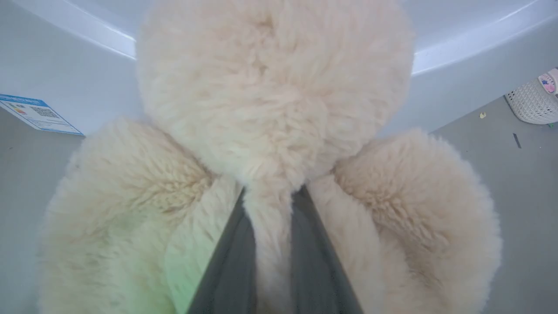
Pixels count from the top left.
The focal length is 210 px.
Checking: how far is the spot at pixel (124,97) from my camera right now? (in mm) -> I'd say 248 millimeters.
Depth of the spot at pixel (46,90) from the viewer? (in mm) -> About 239 millimeters from the camera.
If you measured straight from the spot at pixel (46,90) to the spot at pixel (88,72) with a ruler, what would you get? (in mm) -> I'd say 85 millimeters.
How far does the camera sit from the spot at pixel (88,72)? (in mm) -> About 210 millimeters from the camera.
Tell me how far into the scene the spot at pixel (62,17) sits, measured from the camera. (in mm) -> It's roughly 160 millimeters from the lens.
Which is the closer of the two, the spot at pixel (122,105) or the spot at pixel (440,23)? -> Going with the spot at pixel (440,23).
Judge whether the spot at pixel (75,57) lies more than 100 millimeters away from the camera. -> yep
